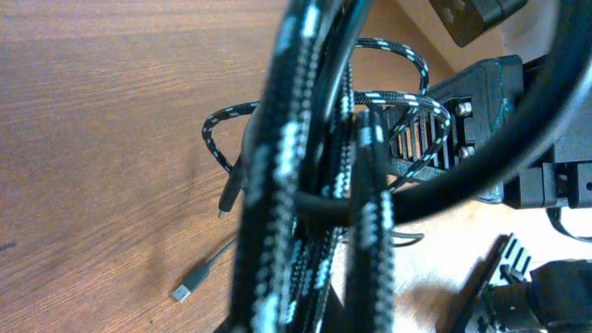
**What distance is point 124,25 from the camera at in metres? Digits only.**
0.416

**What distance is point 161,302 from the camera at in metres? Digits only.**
0.288

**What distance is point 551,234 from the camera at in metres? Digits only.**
0.709

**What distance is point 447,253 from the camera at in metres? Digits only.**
0.508

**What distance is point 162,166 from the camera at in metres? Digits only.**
0.350

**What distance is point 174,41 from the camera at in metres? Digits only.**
0.446

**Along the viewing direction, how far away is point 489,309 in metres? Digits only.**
0.449

